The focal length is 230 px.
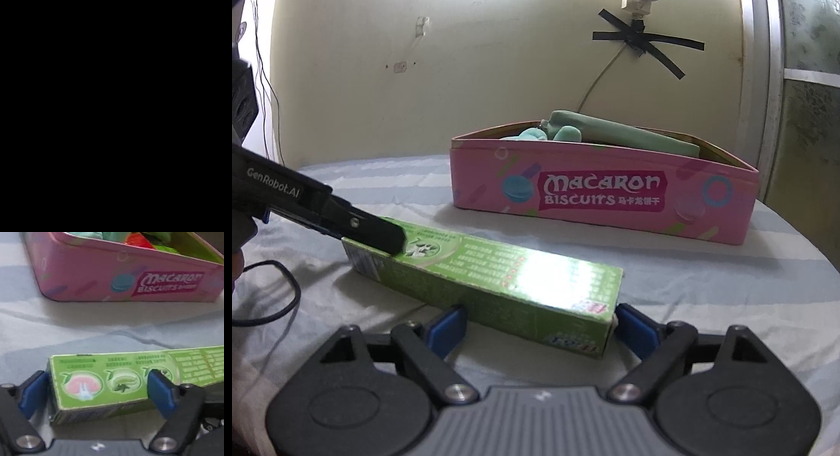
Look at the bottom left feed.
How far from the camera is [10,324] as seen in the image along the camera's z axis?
0.622 ft

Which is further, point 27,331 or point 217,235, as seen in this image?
point 217,235

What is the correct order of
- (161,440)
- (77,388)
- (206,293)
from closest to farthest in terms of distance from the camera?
(161,440), (77,388), (206,293)

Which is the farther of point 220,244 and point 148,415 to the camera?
point 220,244

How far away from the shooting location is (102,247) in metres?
0.195

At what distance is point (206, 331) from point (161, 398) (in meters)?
0.221

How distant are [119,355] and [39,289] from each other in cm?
12.7

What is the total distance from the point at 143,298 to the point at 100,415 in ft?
0.578

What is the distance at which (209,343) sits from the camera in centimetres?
29.1

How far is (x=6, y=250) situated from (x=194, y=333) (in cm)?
27.0

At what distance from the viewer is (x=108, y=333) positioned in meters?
0.230

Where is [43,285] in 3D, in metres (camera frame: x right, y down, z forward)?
(-0.069, -0.058, 0.218)

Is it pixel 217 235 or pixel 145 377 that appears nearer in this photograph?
pixel 145 377

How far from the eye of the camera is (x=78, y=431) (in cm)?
14.7

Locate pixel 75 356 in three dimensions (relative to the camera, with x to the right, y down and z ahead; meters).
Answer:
(-0.023, 0.008, 0.143)

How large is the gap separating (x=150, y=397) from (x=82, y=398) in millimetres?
41

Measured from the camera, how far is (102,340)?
0.723 ft

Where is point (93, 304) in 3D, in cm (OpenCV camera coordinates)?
(-2.0, -4.3, 24.9)

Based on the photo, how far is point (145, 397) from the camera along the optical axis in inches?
5.74

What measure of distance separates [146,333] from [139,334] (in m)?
0.011

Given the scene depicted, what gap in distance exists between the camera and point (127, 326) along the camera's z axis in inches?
9.71

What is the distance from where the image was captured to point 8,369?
16.1 centimetres

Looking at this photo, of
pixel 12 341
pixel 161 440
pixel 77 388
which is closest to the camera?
pixel 161 440
